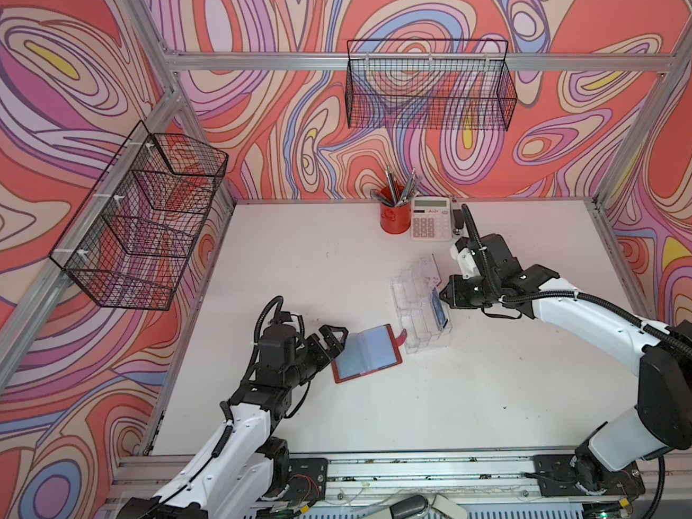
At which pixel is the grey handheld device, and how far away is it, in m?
(407, 509), 0.669 m
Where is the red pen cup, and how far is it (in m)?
(394, 220), 1.115 m
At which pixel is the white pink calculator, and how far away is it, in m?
(431, 216), 1.177 m
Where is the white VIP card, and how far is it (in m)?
(418, 262), 0.977 m
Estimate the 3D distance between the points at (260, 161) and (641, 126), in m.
1.085
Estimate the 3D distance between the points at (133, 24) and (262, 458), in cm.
90.8
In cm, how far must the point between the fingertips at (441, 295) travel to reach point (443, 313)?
4.1
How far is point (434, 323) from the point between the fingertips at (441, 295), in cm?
7.5
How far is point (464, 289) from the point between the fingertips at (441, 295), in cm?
11.2
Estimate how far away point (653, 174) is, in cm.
106.4
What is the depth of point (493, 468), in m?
0.771
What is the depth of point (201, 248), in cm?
111.0
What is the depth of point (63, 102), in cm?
66.3
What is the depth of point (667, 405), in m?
0.446
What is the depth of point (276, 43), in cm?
91.5
